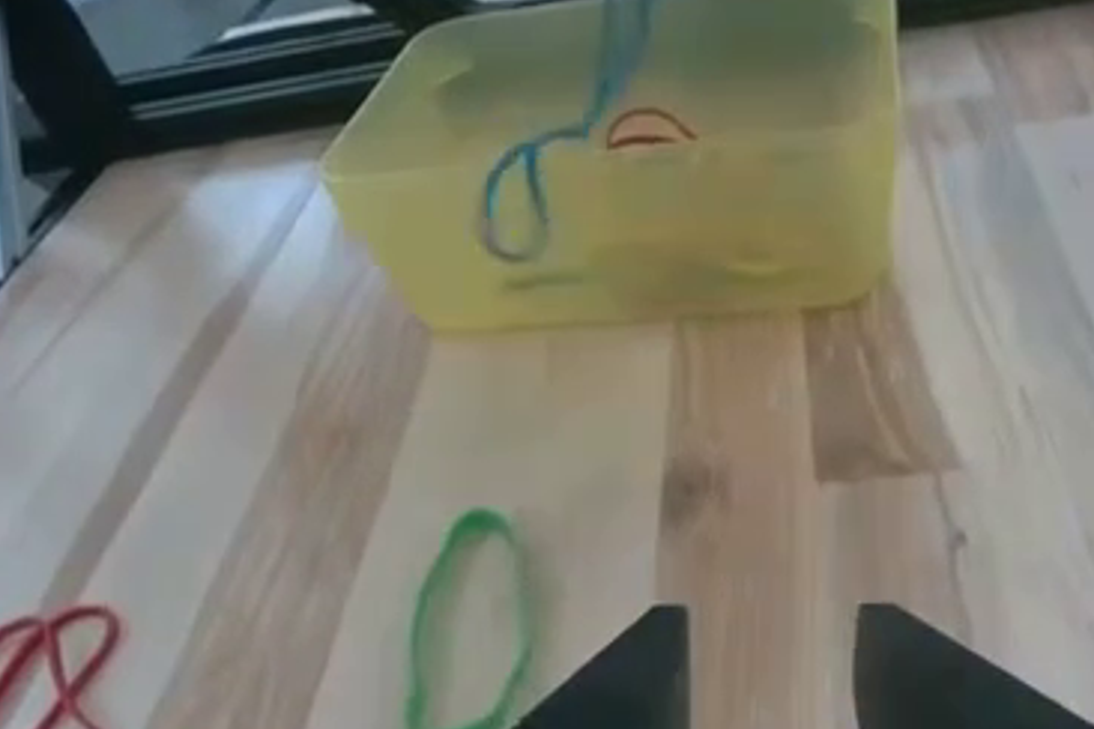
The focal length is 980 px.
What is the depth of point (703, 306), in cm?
33.2
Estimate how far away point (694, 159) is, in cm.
29.0
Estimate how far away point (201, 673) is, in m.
0.261
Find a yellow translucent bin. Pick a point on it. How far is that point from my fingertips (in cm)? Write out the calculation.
Where the fingertips would meet: pixel (778, 641), depth ≈ 10.9 cm
Yellow translucent bin: pixel (727, 219), depth ≈ 30.6 cm
Ahead = object depth - fingertip depth = 30.6 - 10.9 = 19.7 cm
Right of the fingertips ≈ 0.3 cm
Down from the fingertips ≈ -9.9 cm
Distance = √(ahead² + right² + down²) = √(19.7² + 0.3² + (-9.9)²) = 22.0 cm
